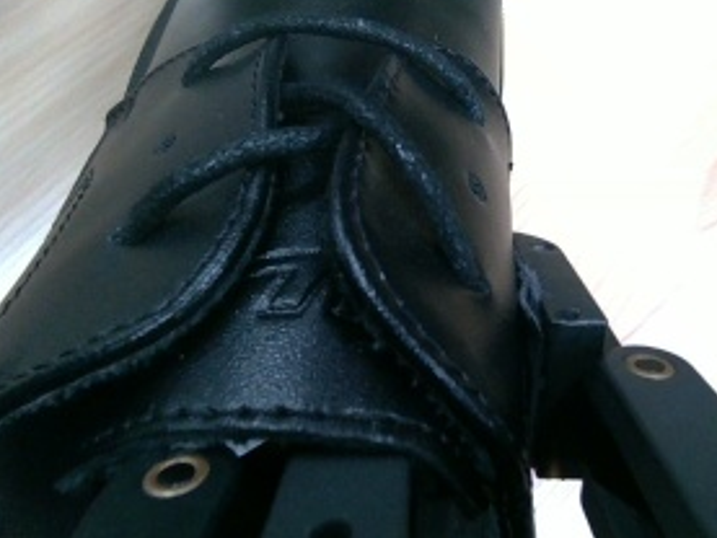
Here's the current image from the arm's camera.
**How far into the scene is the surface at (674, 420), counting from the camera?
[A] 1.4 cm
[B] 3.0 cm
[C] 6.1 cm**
C

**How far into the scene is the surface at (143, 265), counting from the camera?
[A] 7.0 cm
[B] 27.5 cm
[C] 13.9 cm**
A

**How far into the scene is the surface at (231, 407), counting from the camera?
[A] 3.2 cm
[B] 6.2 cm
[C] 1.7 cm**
B

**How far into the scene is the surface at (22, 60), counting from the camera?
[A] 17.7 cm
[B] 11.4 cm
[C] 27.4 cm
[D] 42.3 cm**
A

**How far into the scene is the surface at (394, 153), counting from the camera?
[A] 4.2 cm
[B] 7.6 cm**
B

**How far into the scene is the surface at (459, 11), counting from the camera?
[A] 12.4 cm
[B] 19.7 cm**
A

